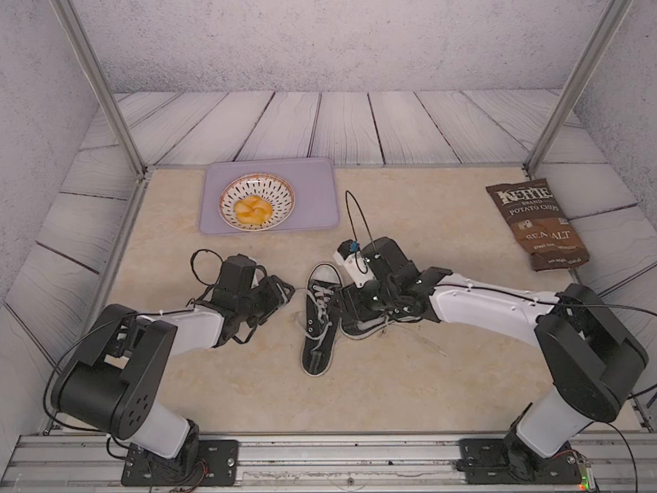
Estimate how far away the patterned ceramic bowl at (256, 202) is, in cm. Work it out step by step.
Actual size ≈ 18.7 cm
Endpoints: (233, 225), (280, 178)
Size in pixels = √((280 - 233)² + (225 - 178)²) = 66 px
Focal length ≈ 420 px
Depth = focal length · actual size / size in pixels = 420 · 18.7 / 66 = 119.0 cm
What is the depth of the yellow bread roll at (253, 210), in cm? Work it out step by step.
Actual size ≈ 10.5 cm
Endpoints: (233, 210), (273, 210)
Size in pixels = 273 - 233 = 40 px
Depth = focal length · actual size / size in pixels = 420 · 10.5 / 40 = 110.2 cm
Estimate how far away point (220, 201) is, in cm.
110.9
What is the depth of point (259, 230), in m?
1.065
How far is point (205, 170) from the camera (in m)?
1.221
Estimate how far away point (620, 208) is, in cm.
92.0
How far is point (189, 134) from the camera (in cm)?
118.1
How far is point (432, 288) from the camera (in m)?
0.643
